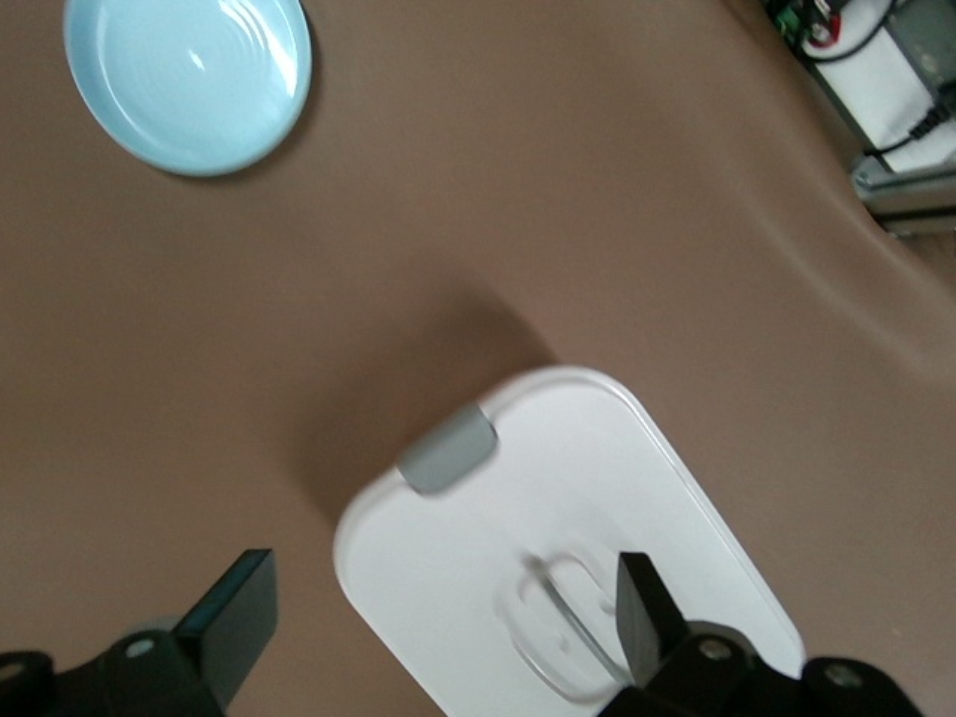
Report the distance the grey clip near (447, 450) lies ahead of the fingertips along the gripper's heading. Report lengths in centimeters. 20.4
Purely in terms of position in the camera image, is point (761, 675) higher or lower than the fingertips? lower
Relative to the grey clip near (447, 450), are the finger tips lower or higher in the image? lower
